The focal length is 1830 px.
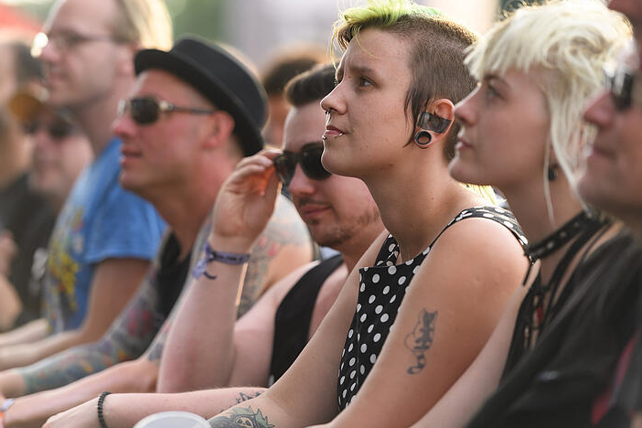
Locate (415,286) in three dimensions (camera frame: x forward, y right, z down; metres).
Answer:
(4.22, 0.22, 0.17)

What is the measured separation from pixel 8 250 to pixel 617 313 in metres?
8.92

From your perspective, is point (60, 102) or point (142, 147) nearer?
point (142, 147)

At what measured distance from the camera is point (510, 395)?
3.35 m

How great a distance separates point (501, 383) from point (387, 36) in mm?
1631

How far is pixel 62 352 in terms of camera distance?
832 cm

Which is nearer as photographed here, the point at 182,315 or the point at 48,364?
the point at 182,315

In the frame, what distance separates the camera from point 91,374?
25.7ft

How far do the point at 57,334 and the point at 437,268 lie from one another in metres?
5.57

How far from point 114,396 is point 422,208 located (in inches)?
51.7

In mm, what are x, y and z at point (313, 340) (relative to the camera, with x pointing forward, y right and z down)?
(5204, -22, 360)

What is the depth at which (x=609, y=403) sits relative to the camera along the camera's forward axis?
3.10 meters

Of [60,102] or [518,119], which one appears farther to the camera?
[60,102]

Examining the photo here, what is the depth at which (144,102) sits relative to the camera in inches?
321

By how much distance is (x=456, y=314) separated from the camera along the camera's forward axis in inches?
163

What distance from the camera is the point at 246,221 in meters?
6.74

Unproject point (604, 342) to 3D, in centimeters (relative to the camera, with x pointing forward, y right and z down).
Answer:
(312, 48, 22)

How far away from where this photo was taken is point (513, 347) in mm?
3783

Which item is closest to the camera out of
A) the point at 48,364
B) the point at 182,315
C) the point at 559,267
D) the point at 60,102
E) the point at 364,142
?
the point at 559,267

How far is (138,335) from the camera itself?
7.91m

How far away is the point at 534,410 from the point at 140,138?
5163 millimetres

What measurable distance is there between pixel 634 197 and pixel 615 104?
0.21 metres

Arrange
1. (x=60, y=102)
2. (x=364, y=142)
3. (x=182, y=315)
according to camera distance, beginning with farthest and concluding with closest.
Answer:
(x=60, y=102), (x=182, y=315), (x=364, y=142)
